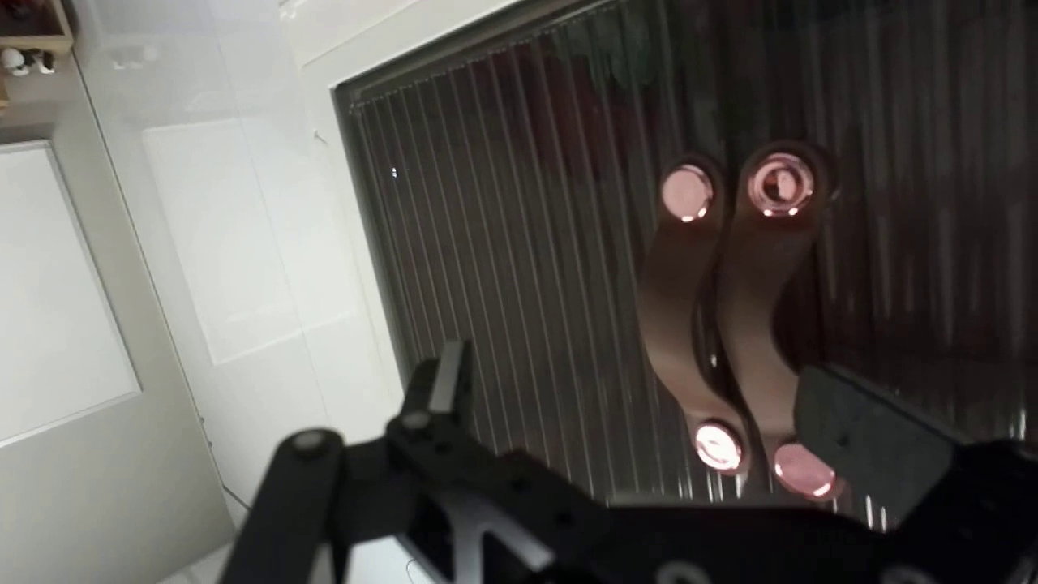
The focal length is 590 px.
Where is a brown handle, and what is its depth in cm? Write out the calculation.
Location: (693, 212)
Endpoints: (677, 168), (696, 429)
Size in the image = √((696 − 677)² + (429 − 168)²) = 262 px
Real size ≈ 8.2 cm
Distance = focal length × real size / size in the image = 590 × 8.2 / 262 = 18.5 cm
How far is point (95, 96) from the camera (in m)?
1.833
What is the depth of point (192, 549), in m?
2.266
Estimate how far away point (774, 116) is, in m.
0.154
